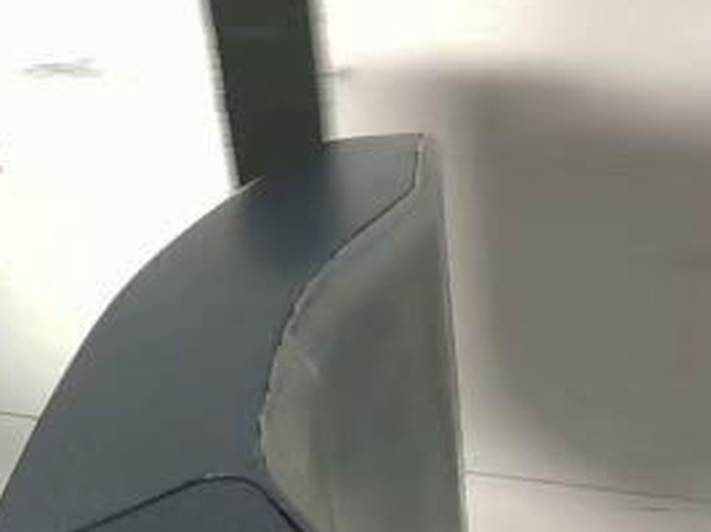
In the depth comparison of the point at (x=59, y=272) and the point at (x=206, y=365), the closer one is the point at (x=206, y=365).
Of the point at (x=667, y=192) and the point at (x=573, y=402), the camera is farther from the point at (x=573, y=402).
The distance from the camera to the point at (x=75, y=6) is 0.182 m.
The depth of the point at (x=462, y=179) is 0.185 m.
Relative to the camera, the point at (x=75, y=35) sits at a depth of 0.185 m.
